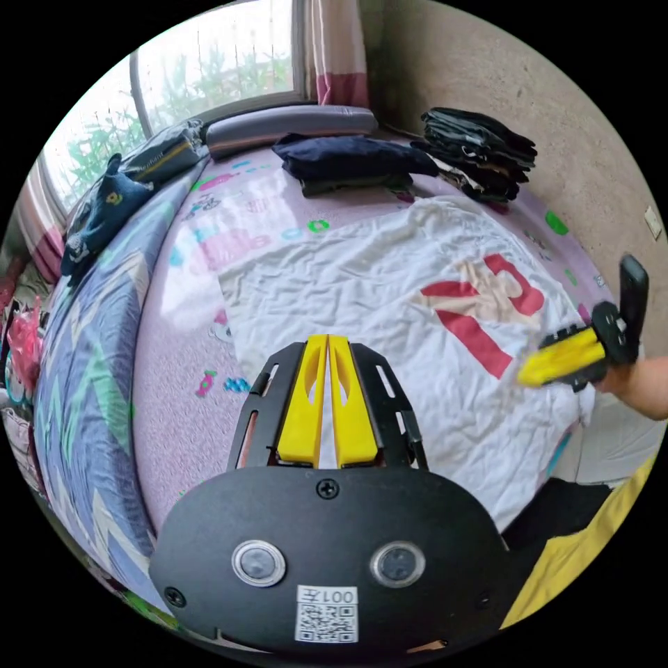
**Question:** How far does the camera sit from pixel (x=192, y=435)? Use mm.
**Answer:** 174 mm or so.

**Question:** Has pixel (x=323, y=298) got more than 200 mm of space between it and the camera?
**Answer:** yep

**Question:** Estimate depth: pixel (x=411, y=180). Use mm.
**Answer:** I'd say 413 mm.

**Question:** Depth check: which is nearer the camera, pixel (x=303, y=191) or pixel (x=170, y=380)?
**Answer:** I'd say pixel (x=170, y=380).

**Question:** What's the camera's distance to pixel (x=490, y=411)? Use mm.
**Answer:** Roughly 181 mm.

**Question:** What's the depth of pixel (x=450, y=390) in this frame? Use mm.
**Answer:** Roughly 195 mm from the viewpoint.

**Question:** What is the true 3D distance from pixel (x=411, y=180) to pixel (x=323, y=298)? Use mm.
**Answer:** Looks like 475 mm.

